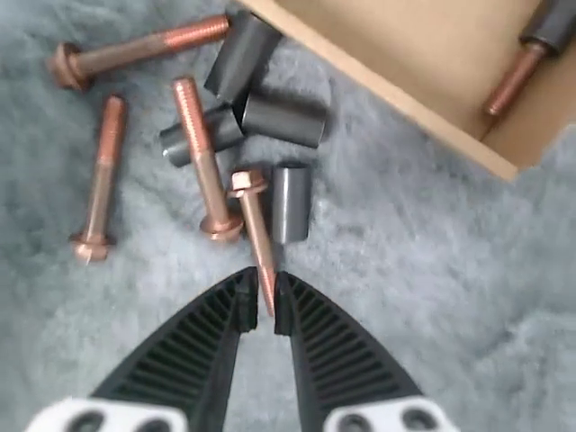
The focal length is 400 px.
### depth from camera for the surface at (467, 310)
~212mm.

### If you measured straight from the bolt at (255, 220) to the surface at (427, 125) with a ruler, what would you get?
~86mm.

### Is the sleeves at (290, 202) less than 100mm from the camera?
No.

